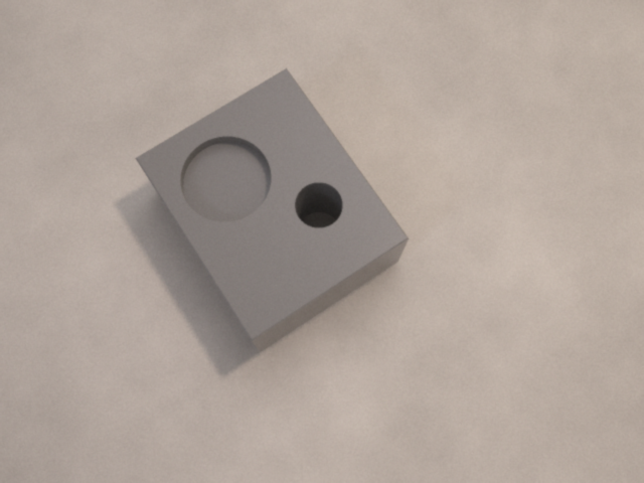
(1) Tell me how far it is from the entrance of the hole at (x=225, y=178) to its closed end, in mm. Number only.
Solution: 5
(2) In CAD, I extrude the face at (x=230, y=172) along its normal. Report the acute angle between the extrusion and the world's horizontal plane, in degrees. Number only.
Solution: 90
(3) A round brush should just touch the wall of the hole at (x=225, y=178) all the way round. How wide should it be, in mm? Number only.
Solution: 32
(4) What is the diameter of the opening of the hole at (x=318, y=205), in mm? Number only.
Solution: 17
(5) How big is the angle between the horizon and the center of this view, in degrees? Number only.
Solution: 75
